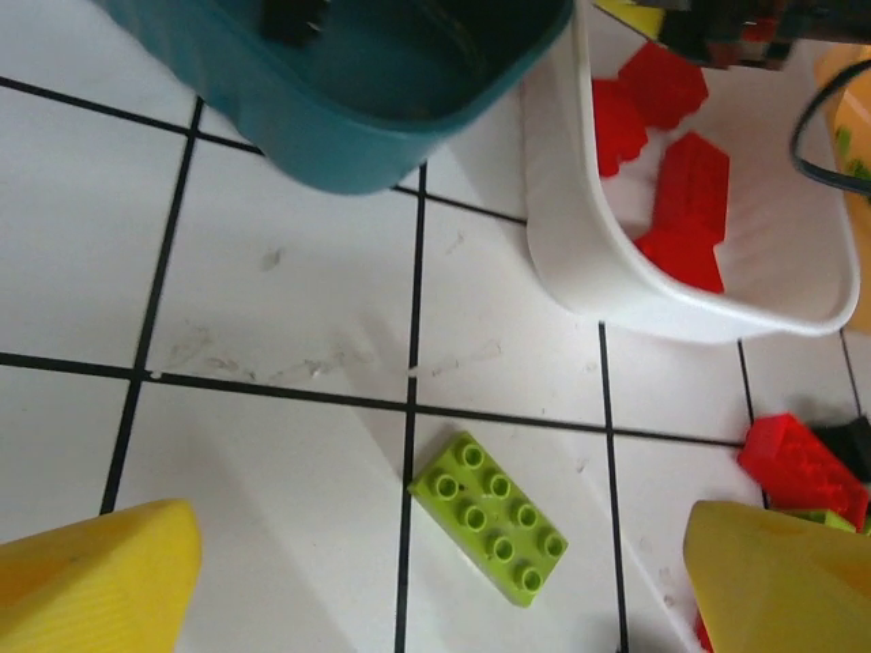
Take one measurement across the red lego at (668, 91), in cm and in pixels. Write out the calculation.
Physical size ≈ 4.8 cm
Edge pixels: (633, 56), (691, 114)
Size in pixels = √((691 − 633)² + (114 − 56)²) = 82 px
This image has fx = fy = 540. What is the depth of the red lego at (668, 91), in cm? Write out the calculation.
Distance = focal length × physical size / size in pixels = 540 × 4.8 / 82 = 31.6 cm
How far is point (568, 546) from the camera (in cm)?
22.6
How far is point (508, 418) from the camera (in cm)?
23.3
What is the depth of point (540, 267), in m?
0.249
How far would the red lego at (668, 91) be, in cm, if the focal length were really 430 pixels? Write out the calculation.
Distance = focal length × physical size / size in pixels = 430 × 4.8 / 82 = 25.2 cm
